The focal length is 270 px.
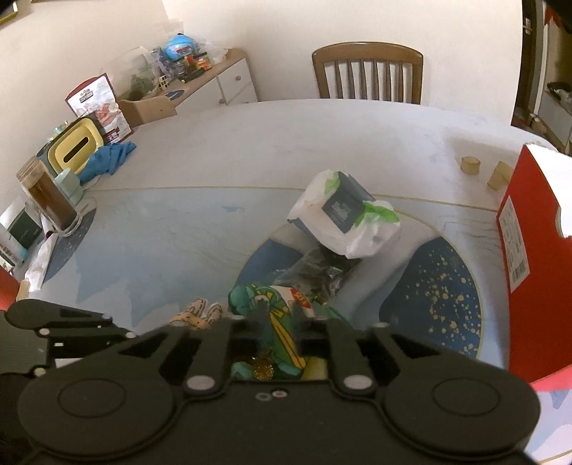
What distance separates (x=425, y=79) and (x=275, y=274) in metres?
1.156

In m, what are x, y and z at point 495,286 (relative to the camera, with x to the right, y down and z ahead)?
(0.215, 0.041, 0.201)

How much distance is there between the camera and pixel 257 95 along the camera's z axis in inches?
46.38

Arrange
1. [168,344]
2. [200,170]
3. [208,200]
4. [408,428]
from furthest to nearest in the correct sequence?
[200,170] → [208,200] → [168,344] → [408,428]

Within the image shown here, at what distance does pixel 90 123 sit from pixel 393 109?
774 mm

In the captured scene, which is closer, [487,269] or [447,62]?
[487,269]

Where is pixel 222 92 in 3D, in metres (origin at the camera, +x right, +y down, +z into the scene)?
(-0.228, -0.595, 0.901)

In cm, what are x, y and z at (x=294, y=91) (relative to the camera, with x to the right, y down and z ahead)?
(6.3, -73.0, 111.3)

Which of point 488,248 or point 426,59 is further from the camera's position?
point 426,59

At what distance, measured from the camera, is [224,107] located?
59.8 centimetres

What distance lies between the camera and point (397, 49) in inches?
29.49

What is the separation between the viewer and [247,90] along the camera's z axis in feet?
3.538

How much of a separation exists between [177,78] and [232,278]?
104.2 centimetres

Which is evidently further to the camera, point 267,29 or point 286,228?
point 267,29

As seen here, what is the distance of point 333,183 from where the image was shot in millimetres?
252

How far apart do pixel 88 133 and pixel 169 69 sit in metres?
0.546

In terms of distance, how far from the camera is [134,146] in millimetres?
591

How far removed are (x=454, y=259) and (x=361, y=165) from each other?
0.184 metres

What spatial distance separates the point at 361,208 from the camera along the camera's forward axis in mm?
219

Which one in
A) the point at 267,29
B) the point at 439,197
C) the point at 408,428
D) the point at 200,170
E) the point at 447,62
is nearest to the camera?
the point at 408,428

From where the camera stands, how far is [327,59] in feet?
2.848

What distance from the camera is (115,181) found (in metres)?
0.503

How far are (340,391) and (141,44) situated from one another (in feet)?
4.271
